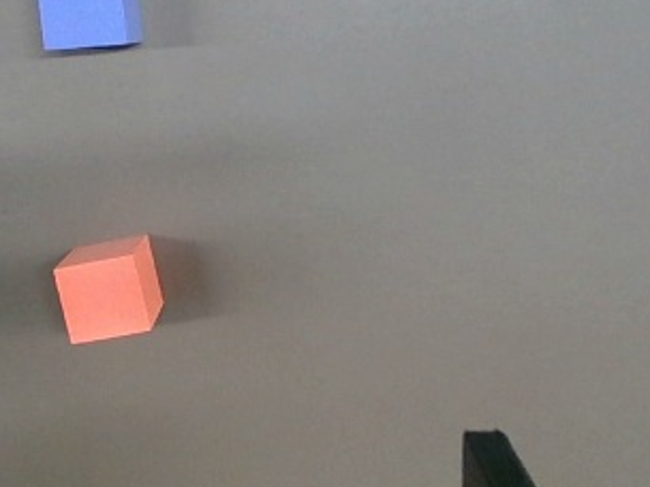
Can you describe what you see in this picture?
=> I see an orange block and a partly visible blue block on a plain grey surface, with a dark piece, probably part of my gripper, at the bottom edge.
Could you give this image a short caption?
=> Two colored blocks on a grey surface
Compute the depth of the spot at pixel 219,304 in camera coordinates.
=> about 27.1 in
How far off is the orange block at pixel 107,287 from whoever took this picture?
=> about 24.2 in
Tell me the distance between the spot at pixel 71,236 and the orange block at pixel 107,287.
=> about 3.1 in
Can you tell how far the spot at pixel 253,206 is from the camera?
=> about 26.2 in
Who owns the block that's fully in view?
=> I can't tell who owns it from a photo.
